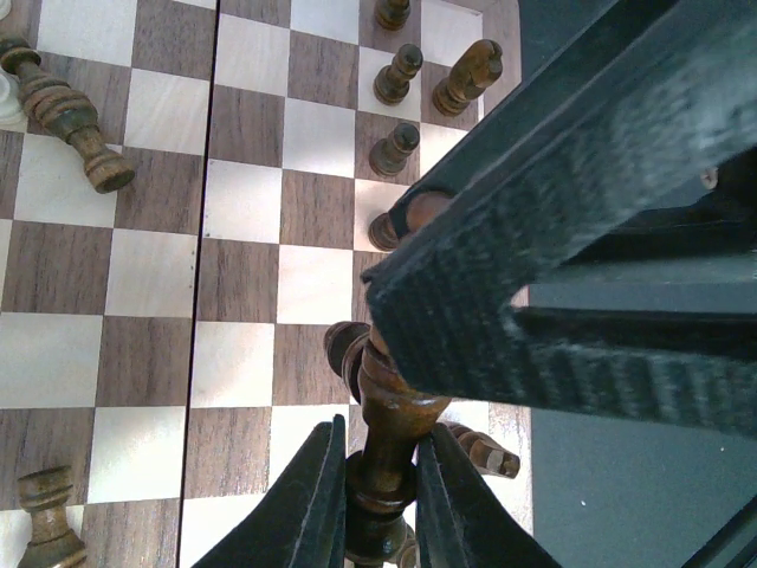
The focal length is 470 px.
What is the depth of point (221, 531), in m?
0.16
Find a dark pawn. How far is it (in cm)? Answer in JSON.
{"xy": [393, 79], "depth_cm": 19.1}
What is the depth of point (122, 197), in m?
0.16
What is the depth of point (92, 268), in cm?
15.8
